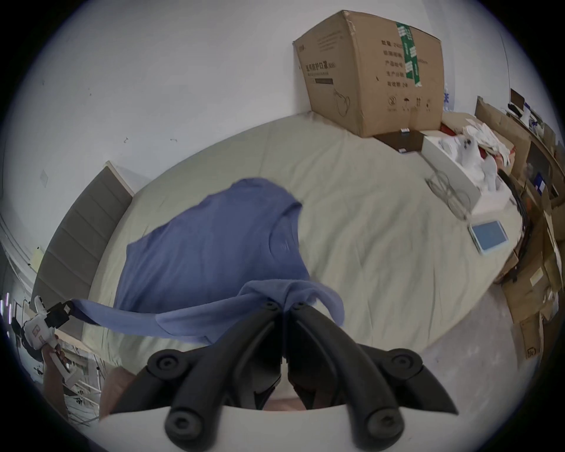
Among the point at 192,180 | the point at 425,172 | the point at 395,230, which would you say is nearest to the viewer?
the point at 395,230

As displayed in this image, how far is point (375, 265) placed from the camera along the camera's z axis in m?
0.248

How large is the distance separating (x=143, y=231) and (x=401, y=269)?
0.833 m

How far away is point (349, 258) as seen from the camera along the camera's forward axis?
271mm

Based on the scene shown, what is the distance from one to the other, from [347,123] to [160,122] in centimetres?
109.8

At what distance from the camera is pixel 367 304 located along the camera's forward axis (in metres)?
0.215

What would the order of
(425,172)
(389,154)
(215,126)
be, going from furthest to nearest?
1. (215,126)
2. (389,154)
3. (425,172)

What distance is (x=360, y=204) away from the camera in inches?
13.19

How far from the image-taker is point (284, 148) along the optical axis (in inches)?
23.39

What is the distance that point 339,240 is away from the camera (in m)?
0.296

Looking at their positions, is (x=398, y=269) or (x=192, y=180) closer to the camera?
(x=398, y=269)

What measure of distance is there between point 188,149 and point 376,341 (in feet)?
4.229

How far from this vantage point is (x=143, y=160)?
876 millimetres

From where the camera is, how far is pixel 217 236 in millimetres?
380

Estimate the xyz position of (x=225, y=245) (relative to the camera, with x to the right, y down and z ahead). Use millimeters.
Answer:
(-128, 42, 358)

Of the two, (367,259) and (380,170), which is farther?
(380,170)

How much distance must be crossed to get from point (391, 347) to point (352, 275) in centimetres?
13.3

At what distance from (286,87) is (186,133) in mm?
704

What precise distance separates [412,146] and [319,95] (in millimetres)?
570

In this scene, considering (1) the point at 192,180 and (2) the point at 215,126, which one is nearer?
(1) the point at 192,180

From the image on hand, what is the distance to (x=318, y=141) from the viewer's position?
1.878 feet

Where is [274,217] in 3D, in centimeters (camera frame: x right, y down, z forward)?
(-1.8, -1.9, 36.9)

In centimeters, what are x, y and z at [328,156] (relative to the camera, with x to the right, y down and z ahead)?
(14.5, -22.2, 48.7)
